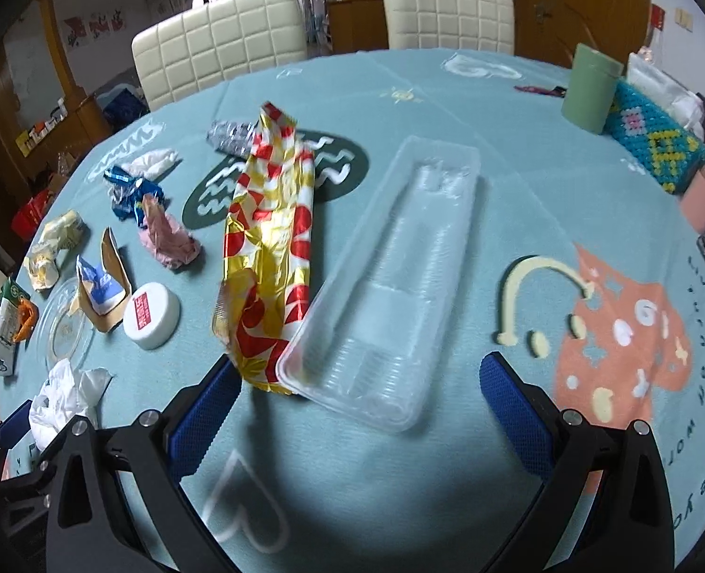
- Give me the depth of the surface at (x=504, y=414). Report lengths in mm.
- 86 mm
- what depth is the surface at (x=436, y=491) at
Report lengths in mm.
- 90 mm
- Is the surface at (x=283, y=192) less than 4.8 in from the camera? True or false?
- false
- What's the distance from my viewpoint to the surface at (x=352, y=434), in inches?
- 4.2 in
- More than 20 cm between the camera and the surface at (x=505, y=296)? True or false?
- false
